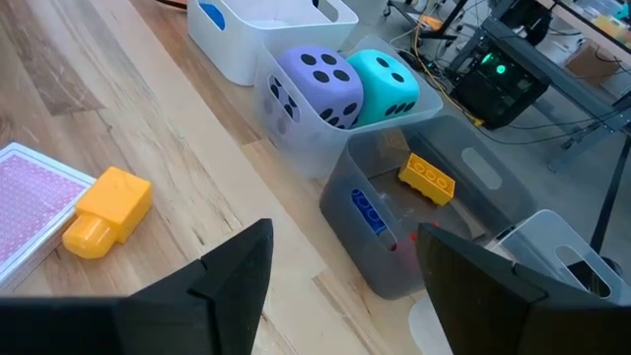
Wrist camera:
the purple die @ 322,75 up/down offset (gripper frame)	4.1 cm up
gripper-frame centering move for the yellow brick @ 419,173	10.8 cm right, 6.8 cm down
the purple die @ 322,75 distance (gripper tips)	23.4 cm
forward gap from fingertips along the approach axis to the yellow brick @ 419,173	25.5 cm
